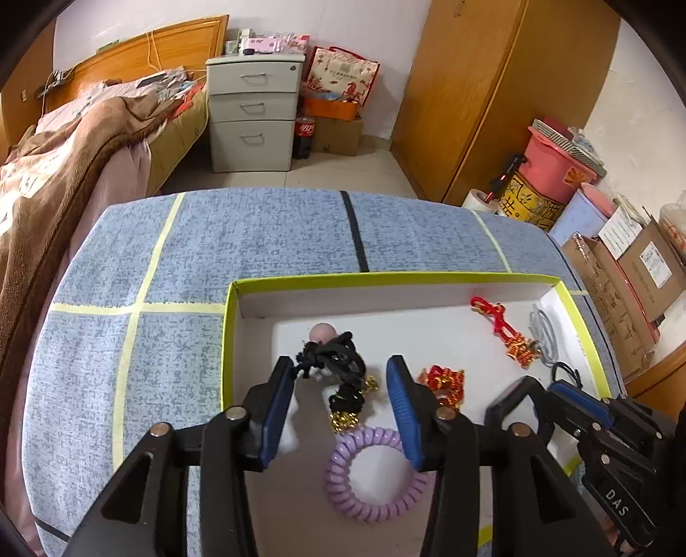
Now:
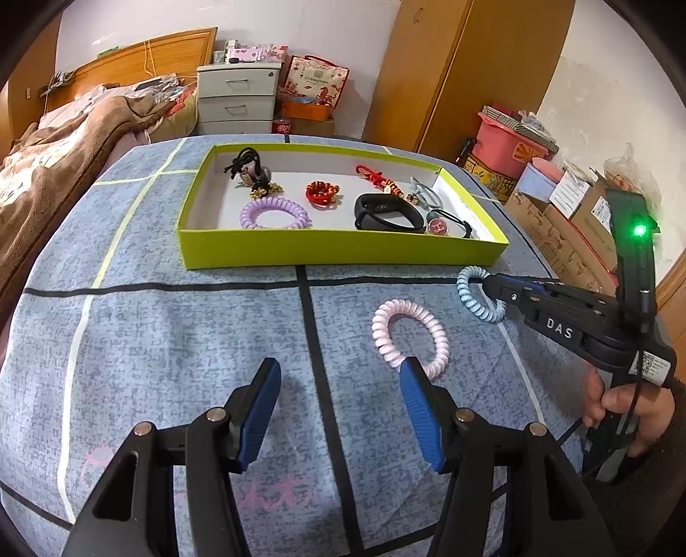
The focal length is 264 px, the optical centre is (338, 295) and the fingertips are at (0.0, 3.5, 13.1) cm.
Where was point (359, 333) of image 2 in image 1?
out of view
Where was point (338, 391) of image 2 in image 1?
out of view
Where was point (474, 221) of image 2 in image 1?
[582, 364]
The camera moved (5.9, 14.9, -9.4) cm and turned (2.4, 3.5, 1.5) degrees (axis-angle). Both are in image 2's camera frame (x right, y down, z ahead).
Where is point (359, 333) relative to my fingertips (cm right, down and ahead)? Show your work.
In image 1: out of view, so can't triangulate
Estimated depth ≈ 15.6 cm
Right of the camera = (x − centre x) × depth ÷ focal length = (359 − 338) × 15.6 ÷ 264 = 1.2 cm
Down from the camera = (y − centre y) × depth ÷ focal length = (333 − 295) × 15.6 ÷ 264 = 2.2 cm
Offset = (right, down, depth) − fingertips = (1.2, 2.2, 15.6) − (0.0, 3.5, 13.1) = (1.2, -1.3, 2.5) cm
Between the fingers? no
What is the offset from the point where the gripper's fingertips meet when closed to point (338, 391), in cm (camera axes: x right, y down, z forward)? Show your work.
In image 1: out of view, so can't triangulate
Estimated depth ≈ 13.1 cm
Right of the camera ≈ 0.0 cm
Down from the camera ≈ 5.0 cm
Offset = (right, down, depth) − fingertips = (0.0, 5.0, 13.1) − (0.0, 3.5, 13.1) = (0.0, 1.5, 0.0) cm
Between the fingers? maybe
